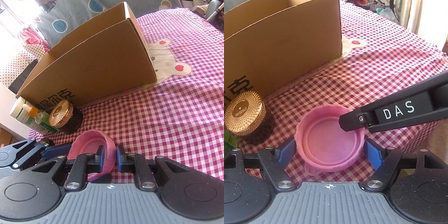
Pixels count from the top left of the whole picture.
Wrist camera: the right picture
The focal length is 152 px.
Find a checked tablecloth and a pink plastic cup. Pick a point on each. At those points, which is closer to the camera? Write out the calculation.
Checked tablecloth: at (380, 77), depth ~ 20.6 cm
Pink plastic cup: at (329, 141), depth ~ 13.8 cm
Comparison: 13.8 < 20.6
Closer: pink plastic cup
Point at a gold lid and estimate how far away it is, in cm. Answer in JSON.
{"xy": [244, 113], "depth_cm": 14.3}
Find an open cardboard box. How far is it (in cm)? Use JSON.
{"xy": [265, 38], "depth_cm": 14.6}
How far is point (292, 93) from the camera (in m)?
0.205
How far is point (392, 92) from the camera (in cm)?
18.8
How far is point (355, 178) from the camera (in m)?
0.136
